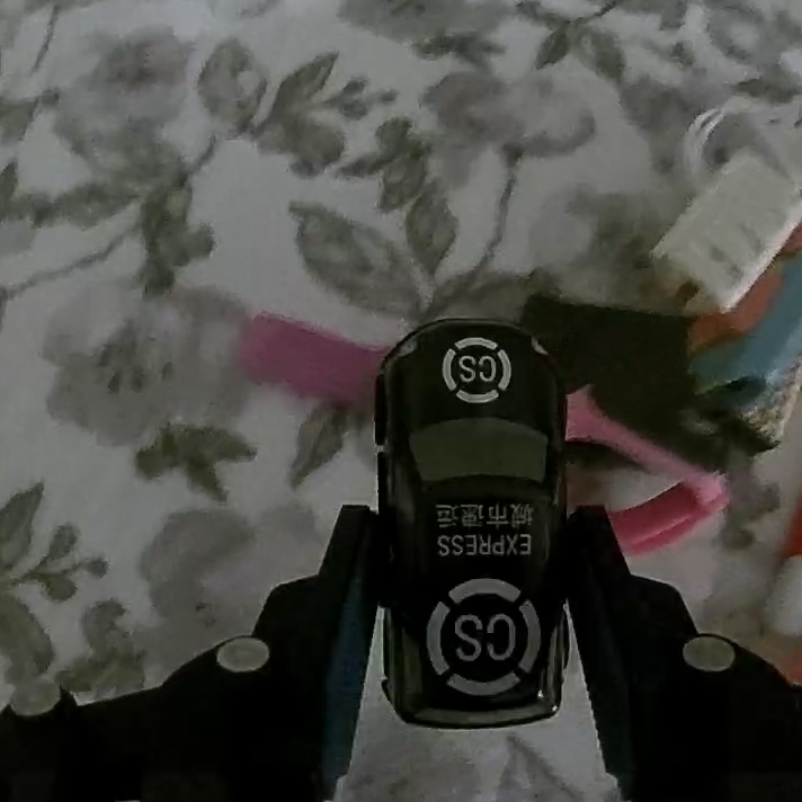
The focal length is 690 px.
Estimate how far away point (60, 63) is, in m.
0.24
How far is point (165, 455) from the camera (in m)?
0.19
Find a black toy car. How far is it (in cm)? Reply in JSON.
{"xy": [472, 533], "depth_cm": 10.0}
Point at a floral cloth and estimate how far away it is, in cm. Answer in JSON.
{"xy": [76, 161], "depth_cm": 22.4}
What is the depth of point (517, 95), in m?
0.27
